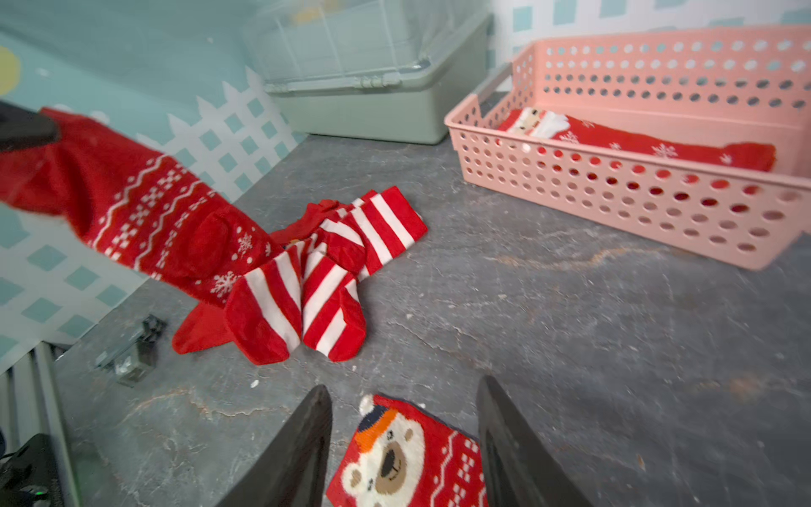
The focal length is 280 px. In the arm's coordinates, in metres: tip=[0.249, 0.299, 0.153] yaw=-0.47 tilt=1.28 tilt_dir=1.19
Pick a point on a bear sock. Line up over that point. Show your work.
Bear sock: pixel (408, 456)
Going straight down, the gripper lands at: (461, 483)
Gap right in the picture ≈ -0.035 m
Gap up in the picture ≈ 0.015 m
Picture right, in the arm's axes = (cos(yaw), sin(yaw)) = (cos(-0.47), sin(-0.47)) = (0.892, -0.453)
Picture up, in the arm's axes = (-sin(yaw), cos(yaw)) = (0.453, 0.892)
Move = gap right * picture right + gap up * picture up = -0.035 * (0.892, -0.453) + 0.015 * (0.453, 0.892) = (-0.024, 0.029) m
Goal = tip + move = (0.249, 0.299) + (-0.024, 0.029) = (0.225, 0.328) m
Length of the move = sqrt((-0.024)^2 + 0.029^2) = 0.038 m
Lined up before moving (within 0.02 m)? 0.038 >= 0.02, so no
